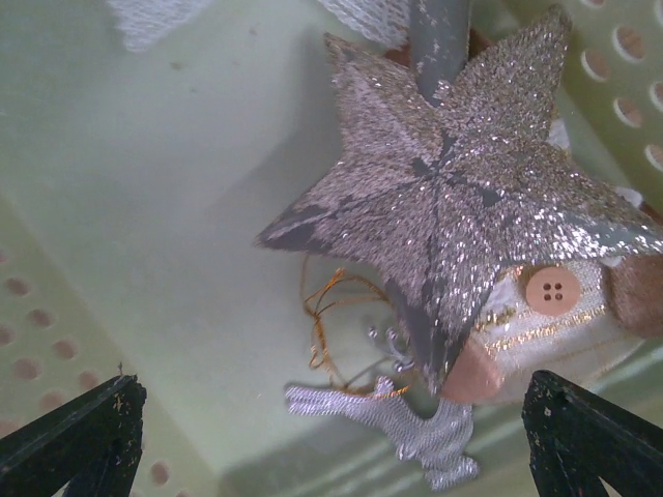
Query: If the silver glitter star seen at column 442, row 196 tows the pale fabric ornament seen at column 146, row 21 behind it, which way is the pair heading in the image, right or left?
Result: right
Query: If the arm swaps the places of the silver glitter star seen at column 442, row 196 and the pale fabric ornament seen at column 146, row 21, which way does the pale fabric ornament seen at column 146, row 21 travel in the image, right or left?
Result: right
